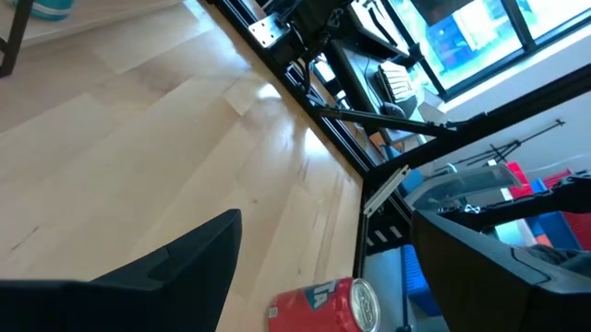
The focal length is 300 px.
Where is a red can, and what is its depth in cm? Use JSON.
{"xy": [322, 304], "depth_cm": 30.8}
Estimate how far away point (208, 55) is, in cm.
48.9
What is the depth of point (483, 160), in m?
3.450
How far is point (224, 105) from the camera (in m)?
0.468
